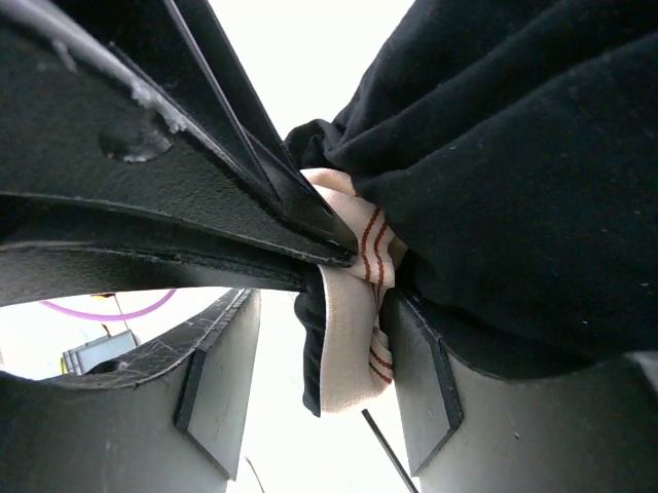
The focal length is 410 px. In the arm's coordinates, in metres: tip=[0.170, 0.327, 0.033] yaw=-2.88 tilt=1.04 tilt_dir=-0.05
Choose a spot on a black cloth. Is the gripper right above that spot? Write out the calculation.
Black cloth: pixel (497, 127)
Where the gripper would land: (382, 270)
Offset right in the image ≈ 0.052 m
Offset up in the image ≈ 0.076 m
Image right, in the arm's axes = (cos(yaw), sin(yaw)) = (cos(-2.88), sin(-2.88)) = (-0.966, -0.259)
Image up, in the arm's axes = (-sin(yaw), cos(yaw)) = (0.259, -0.966)
Move = offset right · image right + offset up · image up = 0.052 · (-0.966, -0.259) + 0.076 · (0.259, -0.966) = (-0.031, -0.087) m
Goal = tip + move = (0.170, 0.327) + (-0.031, -0.087) = (0.139, 0.240) m
Distance to move = √((-0.031)² + (-0.087)²) = 0.092 m
Lined up (within 0.02 m)? 0.092 ≥ 0.02, so no
